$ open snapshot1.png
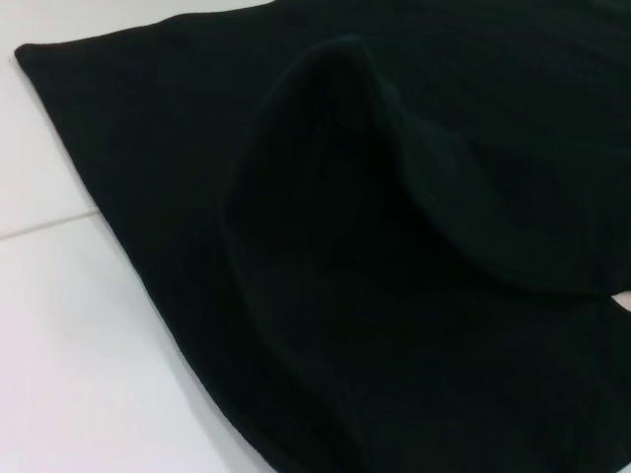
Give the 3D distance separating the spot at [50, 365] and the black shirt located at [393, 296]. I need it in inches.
5.7in
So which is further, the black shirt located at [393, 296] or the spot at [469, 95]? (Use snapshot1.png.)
the spot at [469, 95]
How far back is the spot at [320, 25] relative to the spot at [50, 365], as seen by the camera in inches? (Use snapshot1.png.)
9.4in
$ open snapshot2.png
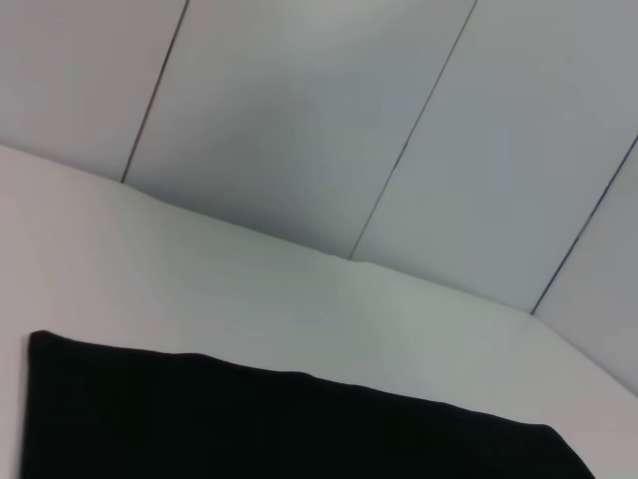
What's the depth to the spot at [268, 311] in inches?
24.8in
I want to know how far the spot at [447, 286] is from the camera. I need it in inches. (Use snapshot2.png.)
41.5in
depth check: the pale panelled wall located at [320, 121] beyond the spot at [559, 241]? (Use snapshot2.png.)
no
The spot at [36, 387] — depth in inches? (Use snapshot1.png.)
9.2in
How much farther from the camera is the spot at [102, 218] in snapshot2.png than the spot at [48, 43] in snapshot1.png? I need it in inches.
9.6in
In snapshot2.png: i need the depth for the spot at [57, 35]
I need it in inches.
28.4in
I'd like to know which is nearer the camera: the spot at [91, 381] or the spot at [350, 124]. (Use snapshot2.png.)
the spot at [91, 381]
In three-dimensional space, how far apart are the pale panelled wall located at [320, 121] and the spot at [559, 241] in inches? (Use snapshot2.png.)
20.2in
